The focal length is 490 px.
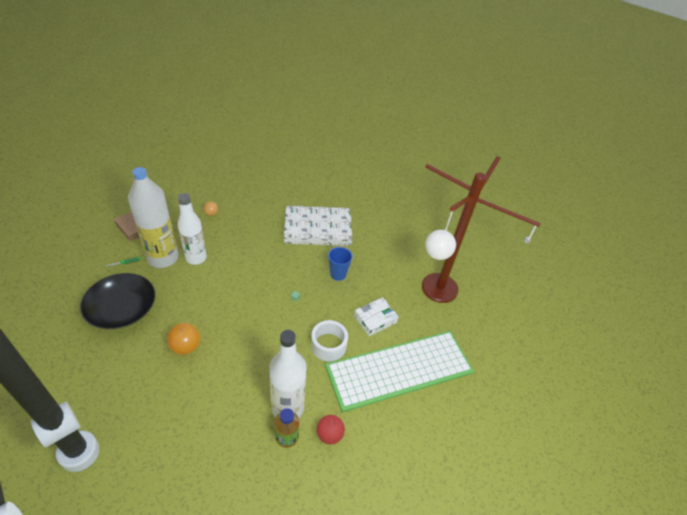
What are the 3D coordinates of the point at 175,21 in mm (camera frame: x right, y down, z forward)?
(-852, -1197, 2494)

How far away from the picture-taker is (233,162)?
5.780 ft

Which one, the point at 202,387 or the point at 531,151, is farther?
the point at 531,151

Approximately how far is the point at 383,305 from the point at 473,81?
4.837 ft

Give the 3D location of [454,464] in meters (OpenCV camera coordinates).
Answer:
(0.249, 0.464, 1.099)

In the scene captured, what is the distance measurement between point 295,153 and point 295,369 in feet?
3.431

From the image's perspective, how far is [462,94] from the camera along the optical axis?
223.6 centimetres

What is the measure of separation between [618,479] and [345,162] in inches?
49.89

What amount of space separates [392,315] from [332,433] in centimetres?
37.8

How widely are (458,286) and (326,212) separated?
47.5 centimetres

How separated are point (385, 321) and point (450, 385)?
232mm

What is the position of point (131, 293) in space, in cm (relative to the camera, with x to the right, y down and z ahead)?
(-57.5, 9.7, 133.5)

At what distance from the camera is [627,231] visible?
1690mm

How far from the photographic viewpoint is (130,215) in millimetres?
1506

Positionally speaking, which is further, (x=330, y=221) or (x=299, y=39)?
(x=299, y=39)

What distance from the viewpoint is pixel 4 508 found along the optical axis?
0.450 m

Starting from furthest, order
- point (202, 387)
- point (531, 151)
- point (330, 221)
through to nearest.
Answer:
point (531, 151)
point (330, 221)
point (202, 387)

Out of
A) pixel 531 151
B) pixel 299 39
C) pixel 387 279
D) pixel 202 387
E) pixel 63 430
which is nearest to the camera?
pixel 63 430

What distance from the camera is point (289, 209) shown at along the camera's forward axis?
5.181ft

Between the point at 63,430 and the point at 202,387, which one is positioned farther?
the point at 202,387

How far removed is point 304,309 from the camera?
1.352m

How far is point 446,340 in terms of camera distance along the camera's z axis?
4.284 ft

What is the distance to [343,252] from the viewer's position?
1417 millimetres
